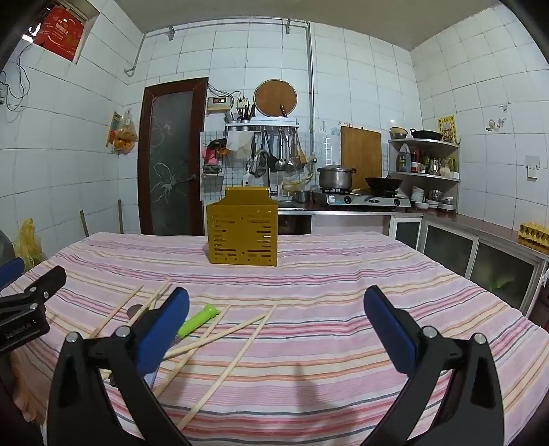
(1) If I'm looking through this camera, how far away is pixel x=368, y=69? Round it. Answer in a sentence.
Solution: The depth is 1.6 meters.
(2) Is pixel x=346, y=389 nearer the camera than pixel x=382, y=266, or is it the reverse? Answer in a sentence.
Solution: Pixel x=346, y=389 is in front.
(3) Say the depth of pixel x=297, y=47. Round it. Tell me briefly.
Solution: Estimated at 1.5 meters.
